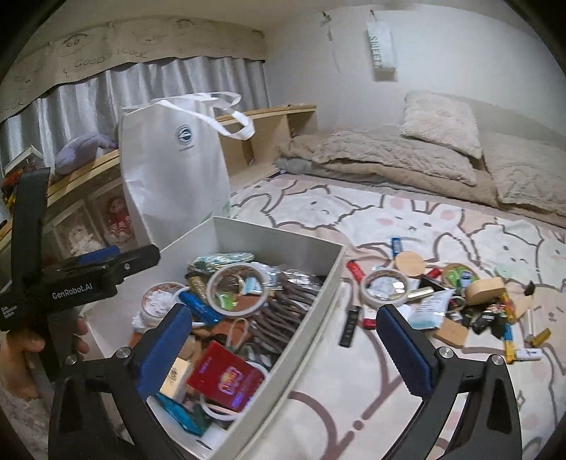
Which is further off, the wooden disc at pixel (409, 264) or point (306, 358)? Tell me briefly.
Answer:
Looks like the wooden disc at pixel (409, 264).
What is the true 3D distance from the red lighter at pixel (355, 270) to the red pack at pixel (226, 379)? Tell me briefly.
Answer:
Close to 315 millimeters.
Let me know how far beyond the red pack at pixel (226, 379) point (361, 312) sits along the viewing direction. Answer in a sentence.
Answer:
My estimate is 149 millimeters.
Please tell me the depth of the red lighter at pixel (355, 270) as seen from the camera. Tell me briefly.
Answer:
414 millimeters.
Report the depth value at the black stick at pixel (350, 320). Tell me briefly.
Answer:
Roughly 317 millimeters.
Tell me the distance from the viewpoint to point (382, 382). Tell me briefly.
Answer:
About 221 millimeters from the camera.
